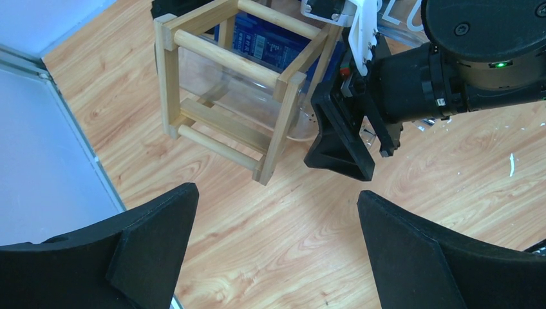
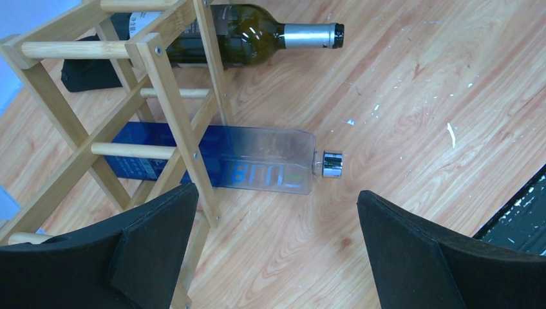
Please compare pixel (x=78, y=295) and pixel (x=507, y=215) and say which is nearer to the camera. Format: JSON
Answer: {"value": "pixel (x=78, y=295)"}
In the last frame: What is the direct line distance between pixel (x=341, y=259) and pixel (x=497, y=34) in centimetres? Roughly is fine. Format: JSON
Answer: {"value_cm": 38}
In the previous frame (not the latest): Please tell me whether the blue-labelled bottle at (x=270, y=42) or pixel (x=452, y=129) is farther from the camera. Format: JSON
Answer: {"value": "pixel (x=452, y=129)"}
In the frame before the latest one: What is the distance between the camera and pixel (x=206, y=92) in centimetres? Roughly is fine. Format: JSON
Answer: {"value_cm": 31}
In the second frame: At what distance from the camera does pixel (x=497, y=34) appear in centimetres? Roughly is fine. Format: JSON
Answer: {"value_cm": 37}
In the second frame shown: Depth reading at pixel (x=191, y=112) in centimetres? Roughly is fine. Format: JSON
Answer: {"value_cm": 43}
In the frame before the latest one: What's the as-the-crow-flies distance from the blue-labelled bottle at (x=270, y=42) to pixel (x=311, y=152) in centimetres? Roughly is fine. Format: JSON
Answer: {"value_cm": 16}
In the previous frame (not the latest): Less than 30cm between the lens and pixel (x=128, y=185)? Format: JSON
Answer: {"value": false}
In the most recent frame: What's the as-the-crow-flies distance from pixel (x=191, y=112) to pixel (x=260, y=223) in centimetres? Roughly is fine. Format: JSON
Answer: {"value_cm": 20}
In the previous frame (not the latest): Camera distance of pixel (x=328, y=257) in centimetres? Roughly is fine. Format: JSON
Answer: {"value_cm": 43}
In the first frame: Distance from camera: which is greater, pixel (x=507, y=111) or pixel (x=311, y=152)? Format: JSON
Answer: {"value": "pixel (x=507, y=111)"}
